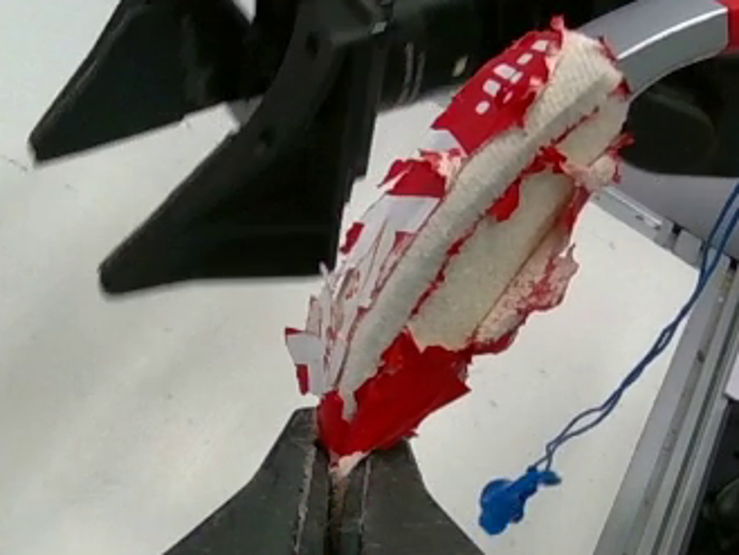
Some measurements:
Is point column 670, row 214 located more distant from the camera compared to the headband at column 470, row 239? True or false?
True
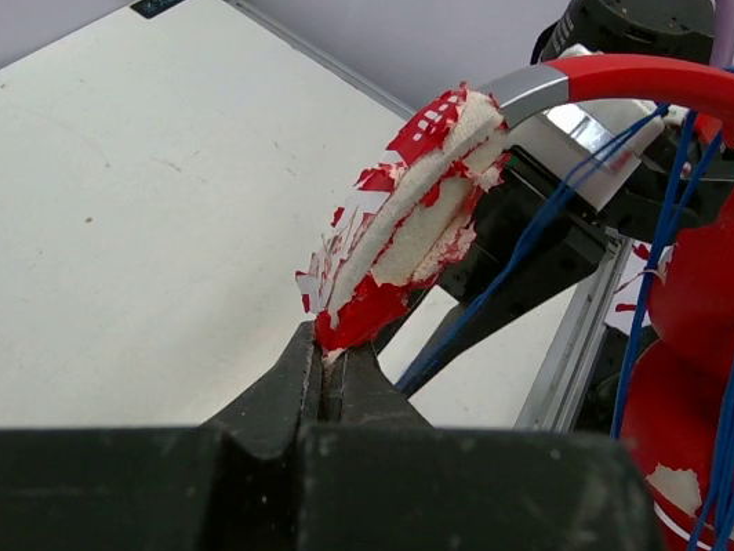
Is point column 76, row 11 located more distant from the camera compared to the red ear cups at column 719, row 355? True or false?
True
